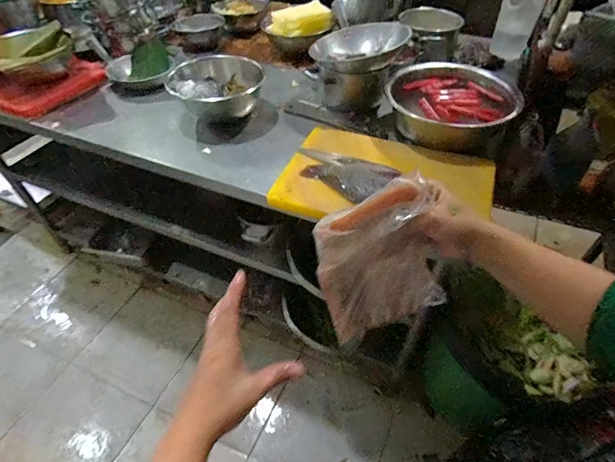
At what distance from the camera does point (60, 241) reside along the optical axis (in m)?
1.874

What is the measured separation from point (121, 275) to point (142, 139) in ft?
3.609

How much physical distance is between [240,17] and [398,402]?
5.166 ft

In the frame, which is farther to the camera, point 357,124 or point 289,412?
point 289,412

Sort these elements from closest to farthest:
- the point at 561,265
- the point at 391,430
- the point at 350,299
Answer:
the point at 561,265 → the point at 350,299 → the point at 391,430

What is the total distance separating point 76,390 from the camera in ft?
4.538

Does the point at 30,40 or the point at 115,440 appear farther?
the point at 115,440

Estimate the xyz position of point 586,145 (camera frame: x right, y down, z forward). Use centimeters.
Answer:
(90.9, -27.6, 118.7)

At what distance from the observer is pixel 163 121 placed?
1.094 metres

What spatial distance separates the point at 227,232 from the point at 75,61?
709 mm

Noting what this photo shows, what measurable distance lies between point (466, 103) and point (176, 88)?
74.3cm

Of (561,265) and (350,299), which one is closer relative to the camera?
(561,265)

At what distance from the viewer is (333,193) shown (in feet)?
2.604

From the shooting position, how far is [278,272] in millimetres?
1140

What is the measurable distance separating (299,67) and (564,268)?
1122 millimetres

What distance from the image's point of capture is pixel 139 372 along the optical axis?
1.448 meters

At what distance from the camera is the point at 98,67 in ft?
4.110

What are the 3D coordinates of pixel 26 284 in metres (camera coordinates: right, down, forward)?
(-1.340, 0.262, 1.822)

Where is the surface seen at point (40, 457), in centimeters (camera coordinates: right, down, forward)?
(-91.0, 77.7, 125.9)

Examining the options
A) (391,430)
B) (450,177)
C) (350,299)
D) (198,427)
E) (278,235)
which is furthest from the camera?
(391,430)

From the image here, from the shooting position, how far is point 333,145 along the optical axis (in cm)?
95.1

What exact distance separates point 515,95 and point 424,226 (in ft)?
2.461

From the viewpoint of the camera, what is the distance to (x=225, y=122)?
1049 millimetres
